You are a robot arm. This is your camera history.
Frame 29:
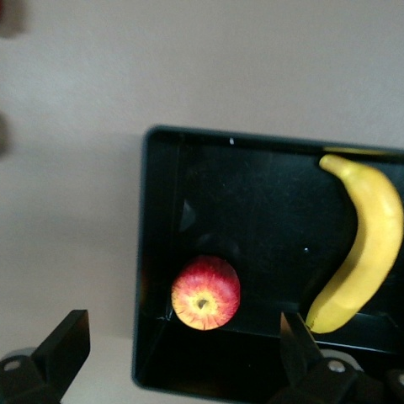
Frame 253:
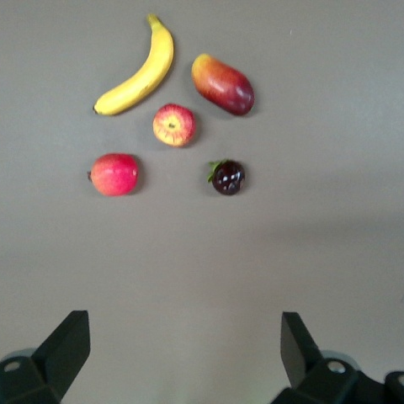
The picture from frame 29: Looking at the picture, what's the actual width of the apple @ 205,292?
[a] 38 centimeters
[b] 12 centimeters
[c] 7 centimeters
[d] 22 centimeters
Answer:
[c]
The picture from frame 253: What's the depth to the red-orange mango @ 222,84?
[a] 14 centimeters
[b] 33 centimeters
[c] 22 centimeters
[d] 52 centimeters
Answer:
[d]
